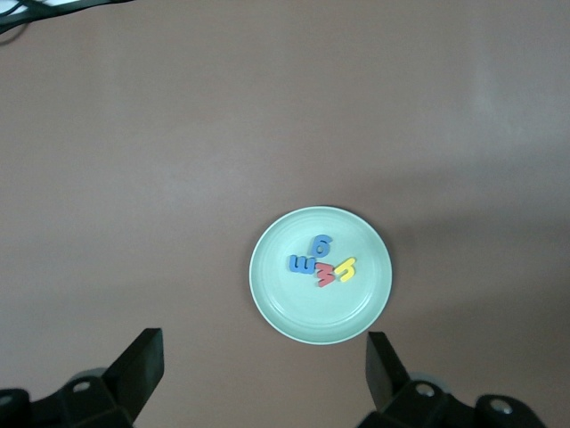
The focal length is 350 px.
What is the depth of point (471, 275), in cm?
49.7
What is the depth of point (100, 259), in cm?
53.2
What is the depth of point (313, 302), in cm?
51.2
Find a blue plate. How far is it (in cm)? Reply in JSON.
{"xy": [321, 267], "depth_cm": 50.1}
